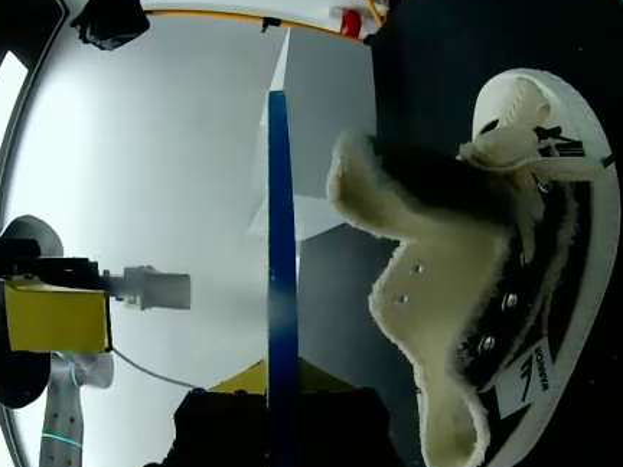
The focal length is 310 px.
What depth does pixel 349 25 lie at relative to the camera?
170.7cm

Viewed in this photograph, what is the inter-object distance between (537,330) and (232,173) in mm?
1573

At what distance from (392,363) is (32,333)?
1.051 feet

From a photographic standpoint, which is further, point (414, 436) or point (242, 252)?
point (242, 252)

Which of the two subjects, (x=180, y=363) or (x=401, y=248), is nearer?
(x=401, y=248)

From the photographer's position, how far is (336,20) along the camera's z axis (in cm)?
175.1

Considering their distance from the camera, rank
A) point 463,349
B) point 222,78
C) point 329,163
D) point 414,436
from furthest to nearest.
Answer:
point 222,78, point 329,163, point 414,436, point 463,349

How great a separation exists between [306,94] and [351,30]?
5.903 feet

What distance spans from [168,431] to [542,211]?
190.2 centimetres

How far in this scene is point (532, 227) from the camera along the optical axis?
10.2 cm

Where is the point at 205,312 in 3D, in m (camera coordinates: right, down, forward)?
(-0.549, 0.407, 1.480)

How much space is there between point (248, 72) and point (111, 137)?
2.854 feet

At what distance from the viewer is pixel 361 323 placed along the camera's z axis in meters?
0.398

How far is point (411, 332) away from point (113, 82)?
1.994m

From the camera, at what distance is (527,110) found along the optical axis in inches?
4.11

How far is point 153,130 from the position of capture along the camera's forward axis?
1444 mm

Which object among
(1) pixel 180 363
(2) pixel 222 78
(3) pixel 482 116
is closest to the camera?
(3) pixel 482 116

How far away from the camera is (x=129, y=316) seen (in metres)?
1.368

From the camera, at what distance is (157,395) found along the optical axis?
1.340m

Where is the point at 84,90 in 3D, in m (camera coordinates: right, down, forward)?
(-1.367, -0.930, 1.338)

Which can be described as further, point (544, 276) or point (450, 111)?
point (450, 111)

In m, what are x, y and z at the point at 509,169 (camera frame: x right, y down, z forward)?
(0.085, -0.028, 0.108)

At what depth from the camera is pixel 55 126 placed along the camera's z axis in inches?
50.85
